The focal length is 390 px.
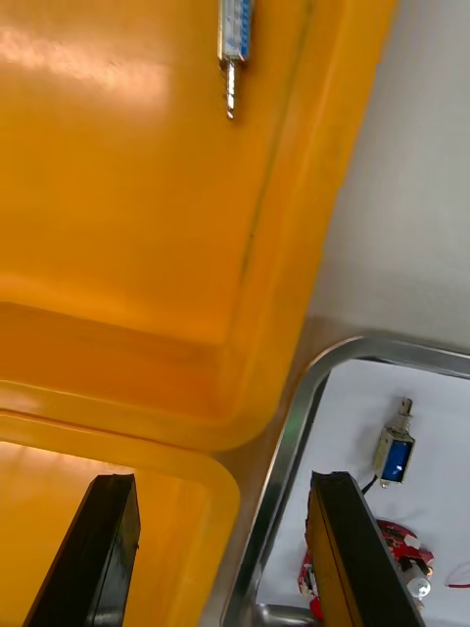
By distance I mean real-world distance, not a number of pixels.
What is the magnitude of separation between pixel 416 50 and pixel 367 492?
0.839ft

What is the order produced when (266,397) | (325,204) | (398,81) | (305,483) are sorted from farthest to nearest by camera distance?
(305,483)
(398,81)
(266,397)
(325,204)

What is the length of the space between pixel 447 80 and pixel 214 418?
0.634 feet

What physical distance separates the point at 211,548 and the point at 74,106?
22.5cm

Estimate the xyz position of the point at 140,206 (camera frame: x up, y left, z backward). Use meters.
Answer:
(0.051, 0.044, -0.200)

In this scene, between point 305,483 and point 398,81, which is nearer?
point 398,81

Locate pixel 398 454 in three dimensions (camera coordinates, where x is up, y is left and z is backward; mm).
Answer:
(-90, -103, -228)

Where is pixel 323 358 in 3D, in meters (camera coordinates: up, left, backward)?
(-0.027, -0.050, -0.195)

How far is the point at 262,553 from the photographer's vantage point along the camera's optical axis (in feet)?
0.876

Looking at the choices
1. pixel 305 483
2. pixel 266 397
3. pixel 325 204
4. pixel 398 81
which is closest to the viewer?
pixel 325 204

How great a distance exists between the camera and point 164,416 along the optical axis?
0.163 meters

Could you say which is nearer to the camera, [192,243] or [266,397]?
[266,397]

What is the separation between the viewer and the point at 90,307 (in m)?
0.217

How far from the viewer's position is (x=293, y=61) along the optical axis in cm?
17.9

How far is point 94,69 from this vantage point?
0.180m

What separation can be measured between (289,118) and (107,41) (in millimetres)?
92

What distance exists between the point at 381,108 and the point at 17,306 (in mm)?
219

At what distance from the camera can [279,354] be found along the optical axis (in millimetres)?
153

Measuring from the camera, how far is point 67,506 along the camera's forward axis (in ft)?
0.853

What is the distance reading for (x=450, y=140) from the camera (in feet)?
0.627

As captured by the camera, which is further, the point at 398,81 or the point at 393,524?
the point at 393,524

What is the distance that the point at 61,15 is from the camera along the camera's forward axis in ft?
0.570

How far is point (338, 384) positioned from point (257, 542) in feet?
0.363
